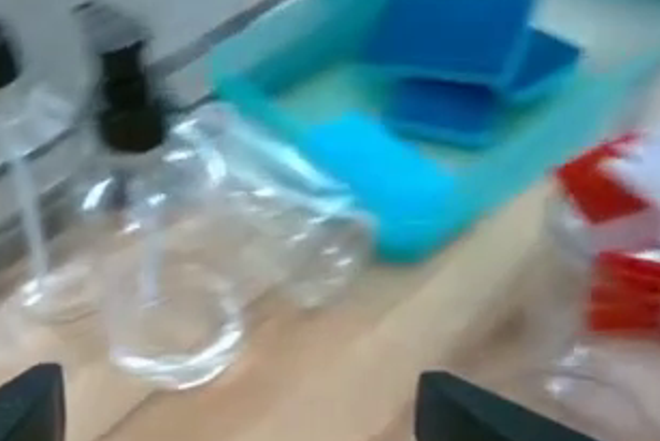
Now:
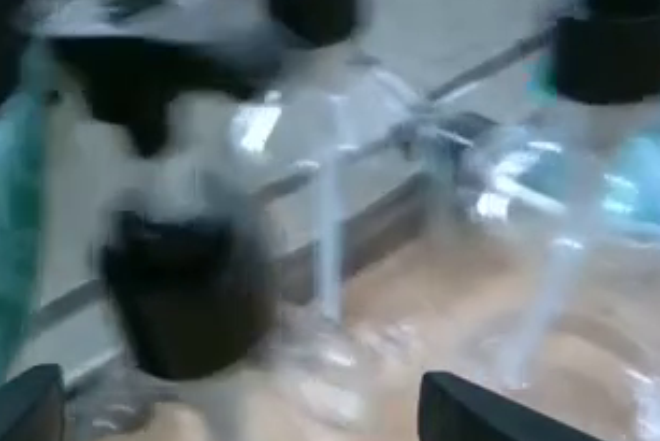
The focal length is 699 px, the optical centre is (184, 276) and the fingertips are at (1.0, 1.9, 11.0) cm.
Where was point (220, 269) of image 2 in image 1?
out of view
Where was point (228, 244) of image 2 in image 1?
out of view
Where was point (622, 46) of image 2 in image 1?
[128, 128]
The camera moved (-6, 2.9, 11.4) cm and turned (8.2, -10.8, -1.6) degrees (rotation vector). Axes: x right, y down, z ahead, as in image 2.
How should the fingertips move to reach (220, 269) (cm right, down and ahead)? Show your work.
Match in image 1: out of view, so can't triangulate
Estimated depth ≈ 12.2 cm
Right of the camera = (x - centre x) · depth / focal length = (220 - 184) · 12.2 / 699 = 0.6 cm
Down from the camera = (y - centre y) · depth / focal length = (269 - 276) · 12.2 / 699 = -0.1 cm
Offset = (right, down, depth) - fingertips = (0.6, -0.1, 12.2) - (1.0, 1.9, 11.0) = (-0.4, -2.0, 1.2) cm
If I closed now, would that point be between the fingertips? no
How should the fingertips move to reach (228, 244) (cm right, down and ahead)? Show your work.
Match in image 1: out of view, so can't triangulate
Estimated depth ≈ 12.2 cm
Right of the camera = (x - centre x) · depth / focal length = (228 - 184) · 12.2 / 699 = 0.8 cm
Down from the camera = (y - centre y) · depth / focal length = (244 - 276) · 12.2 / 699 = -0.6 cm
Offset = (right, down, depth) - fingertips = (0.8, -0.6, 12.2) - (1.0, 1.9, 11.0) = (-0.2, -2.5, 1.2) cm
If I closed now, would that point be between the fingertips? no
